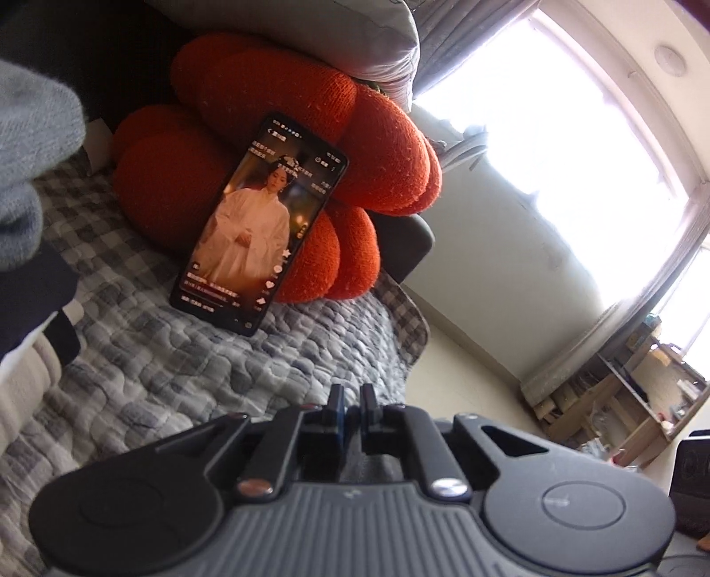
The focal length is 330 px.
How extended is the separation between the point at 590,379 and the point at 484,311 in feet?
3.421

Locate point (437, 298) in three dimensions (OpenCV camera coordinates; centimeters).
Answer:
(57.6, -10.3, 219.7)

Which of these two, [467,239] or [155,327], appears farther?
[467,239]

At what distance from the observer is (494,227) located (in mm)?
1990

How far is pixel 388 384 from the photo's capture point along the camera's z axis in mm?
380

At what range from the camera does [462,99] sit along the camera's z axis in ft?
5.644

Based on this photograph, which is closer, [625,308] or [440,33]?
[440,33]

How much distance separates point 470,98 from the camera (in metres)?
1.710

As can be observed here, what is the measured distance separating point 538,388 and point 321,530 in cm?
257.3

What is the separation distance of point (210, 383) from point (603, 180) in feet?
8.737

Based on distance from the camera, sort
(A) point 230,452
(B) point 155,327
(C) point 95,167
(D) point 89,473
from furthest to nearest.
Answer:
(C) point 95,167
(B) point 155,327
(A) point 230,452
(D) point 89,473

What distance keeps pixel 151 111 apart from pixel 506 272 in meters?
2.216

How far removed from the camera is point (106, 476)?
51 mm

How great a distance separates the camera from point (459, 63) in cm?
143.1

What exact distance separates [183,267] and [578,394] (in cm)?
265.8

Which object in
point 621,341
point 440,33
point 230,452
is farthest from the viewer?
point 621,341

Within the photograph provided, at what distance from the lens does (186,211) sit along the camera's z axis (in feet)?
0.738

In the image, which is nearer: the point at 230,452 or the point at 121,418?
the point at 230,452

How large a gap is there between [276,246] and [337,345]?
120mm

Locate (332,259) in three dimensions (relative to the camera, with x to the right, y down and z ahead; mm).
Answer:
(-18, -50, 306)

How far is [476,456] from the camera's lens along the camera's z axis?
7.5 centimetres

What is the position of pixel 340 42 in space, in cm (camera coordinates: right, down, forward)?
(-0.9, -21.3, 19.8)

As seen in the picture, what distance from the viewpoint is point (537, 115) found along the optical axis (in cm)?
168.0
